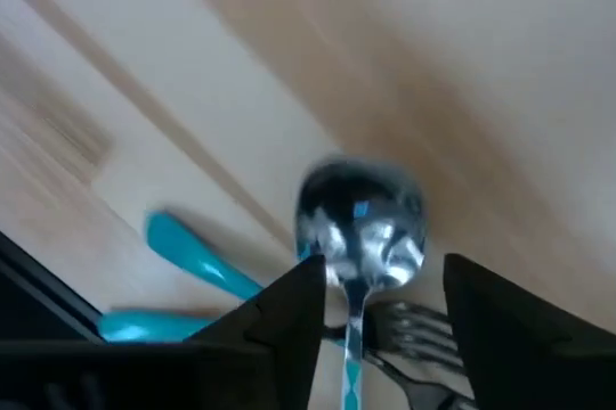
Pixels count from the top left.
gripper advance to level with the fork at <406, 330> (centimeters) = 1.9
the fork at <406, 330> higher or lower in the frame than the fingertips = lower
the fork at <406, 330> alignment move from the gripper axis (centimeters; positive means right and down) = [1.0, 3.8]
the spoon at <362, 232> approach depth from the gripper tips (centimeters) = 0.6
